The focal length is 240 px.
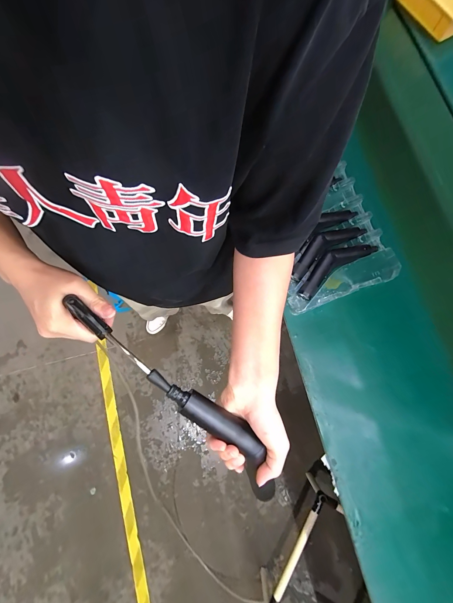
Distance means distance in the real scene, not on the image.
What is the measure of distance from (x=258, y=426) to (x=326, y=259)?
0.465 metres

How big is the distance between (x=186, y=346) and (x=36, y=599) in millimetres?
1265

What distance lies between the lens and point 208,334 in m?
1.314

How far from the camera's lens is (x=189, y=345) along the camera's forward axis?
1309mm

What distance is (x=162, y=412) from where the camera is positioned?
1253mm

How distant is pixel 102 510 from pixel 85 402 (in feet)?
1.637

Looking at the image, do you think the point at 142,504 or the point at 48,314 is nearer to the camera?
the point at 48,314

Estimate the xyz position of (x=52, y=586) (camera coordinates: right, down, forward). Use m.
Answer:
(-0.775, 1.274, 1.090)

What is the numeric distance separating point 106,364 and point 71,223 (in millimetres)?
1211

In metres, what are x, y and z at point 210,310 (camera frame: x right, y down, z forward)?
(-0.079, 0.045, 1.196)

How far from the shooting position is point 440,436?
55.3 cm

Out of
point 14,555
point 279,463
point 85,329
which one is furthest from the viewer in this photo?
point 14,555

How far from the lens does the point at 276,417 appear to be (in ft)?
0.925

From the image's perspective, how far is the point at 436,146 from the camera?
0.682 metres

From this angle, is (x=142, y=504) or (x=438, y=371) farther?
(x=142, y=504)

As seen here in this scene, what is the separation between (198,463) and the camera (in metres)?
1.206

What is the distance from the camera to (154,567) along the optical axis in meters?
1.104

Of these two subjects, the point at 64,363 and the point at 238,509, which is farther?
the point at 64,363

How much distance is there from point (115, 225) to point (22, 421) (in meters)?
1.509

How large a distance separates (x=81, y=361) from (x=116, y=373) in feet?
0.612

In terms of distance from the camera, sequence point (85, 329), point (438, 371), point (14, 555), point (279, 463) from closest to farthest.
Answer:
point (279, 463) < point (85, 329) < point (438, 371) < point (14, 555)

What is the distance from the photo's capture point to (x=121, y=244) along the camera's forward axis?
293mm

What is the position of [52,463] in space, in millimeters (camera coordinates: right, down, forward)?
(-859, 799, 1206)
